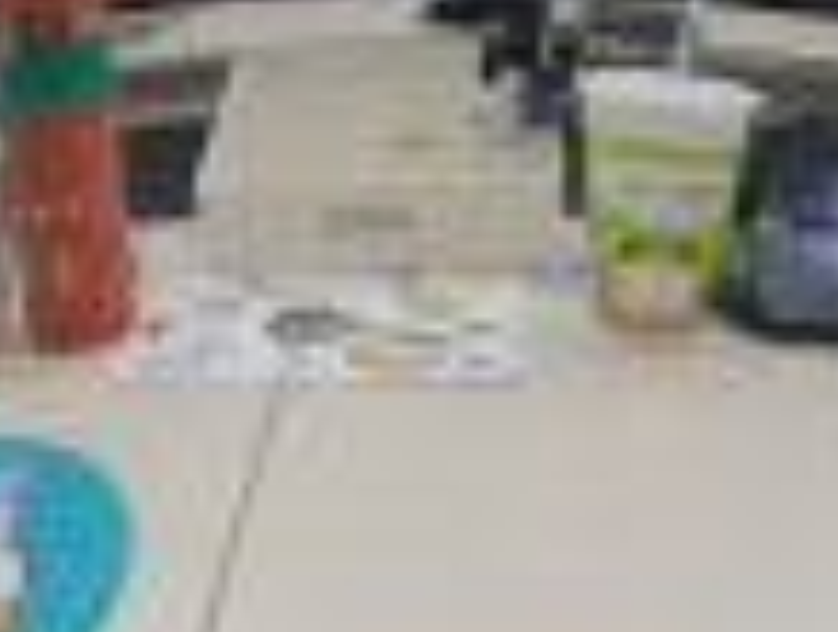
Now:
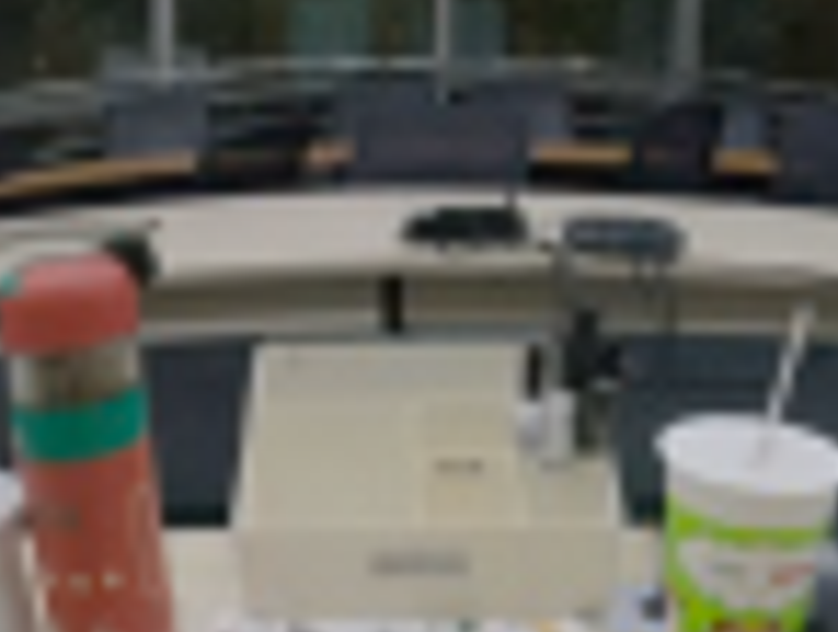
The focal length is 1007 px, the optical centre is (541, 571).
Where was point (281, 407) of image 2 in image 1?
[254, 96]
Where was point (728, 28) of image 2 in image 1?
out of view
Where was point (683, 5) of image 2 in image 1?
out of view
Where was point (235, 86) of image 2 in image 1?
out of view
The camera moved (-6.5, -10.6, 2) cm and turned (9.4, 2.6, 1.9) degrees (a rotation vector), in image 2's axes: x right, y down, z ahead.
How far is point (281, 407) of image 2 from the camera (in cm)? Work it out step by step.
In image 1: (254, 96)
Lens distortion: too large to triangulate
Depth ≈ 62.1 cm
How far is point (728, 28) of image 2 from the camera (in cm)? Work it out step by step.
In image 1: out of view, so can't triangulate
Depth ≈ 487.0 cm
